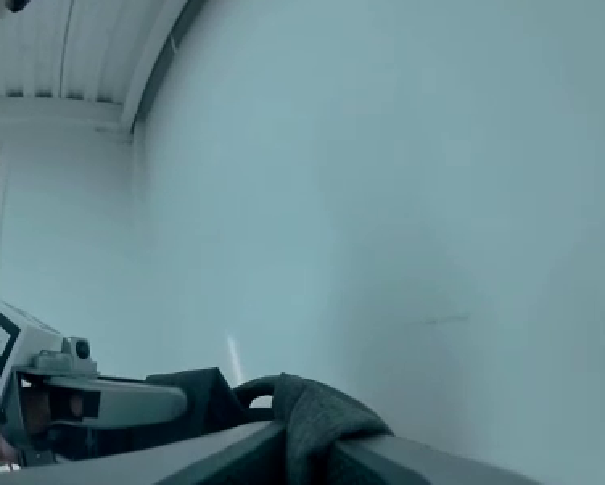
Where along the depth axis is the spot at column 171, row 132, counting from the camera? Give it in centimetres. 118.4 centimetres.
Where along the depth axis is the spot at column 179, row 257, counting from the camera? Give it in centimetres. 97.6 centimetres.
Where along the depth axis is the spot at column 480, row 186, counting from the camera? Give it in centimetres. 29.4 centimetres.
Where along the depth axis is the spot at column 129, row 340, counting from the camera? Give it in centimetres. 125.7 centimetres.
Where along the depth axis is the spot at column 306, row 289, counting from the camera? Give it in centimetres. 49.2 centimetres.
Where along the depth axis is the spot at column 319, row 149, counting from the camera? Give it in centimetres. 49.4 centimetres.
